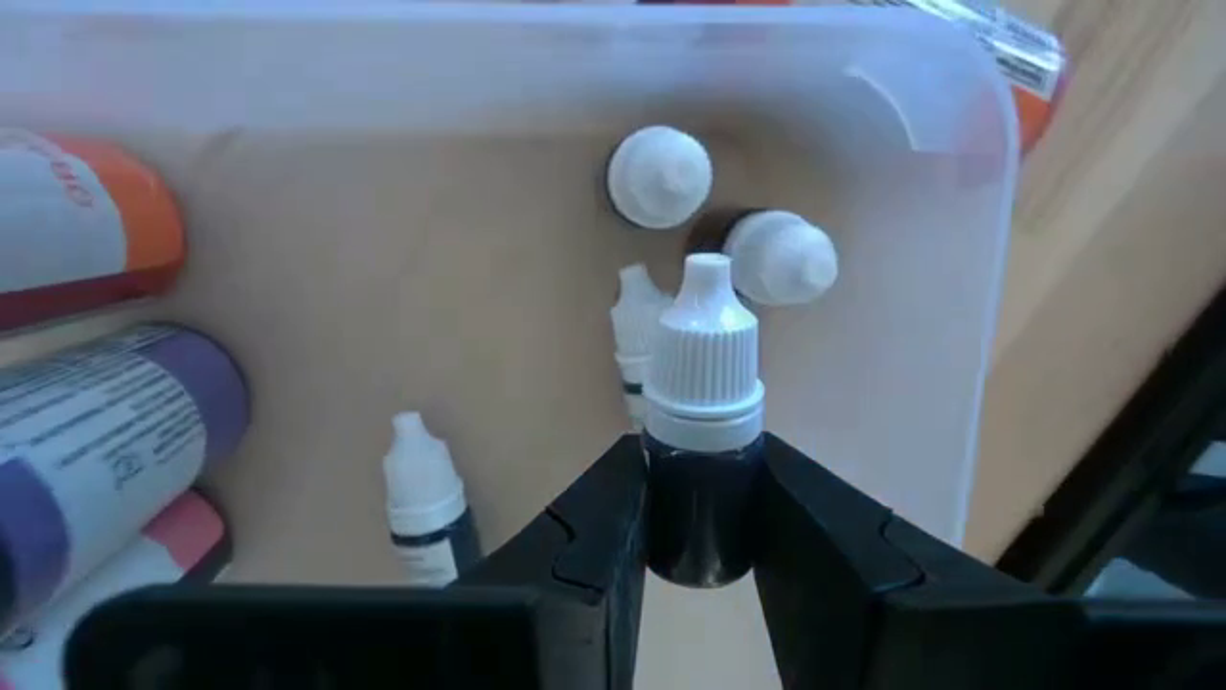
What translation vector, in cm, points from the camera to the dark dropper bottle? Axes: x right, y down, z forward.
1.2, 0.5, 8.8
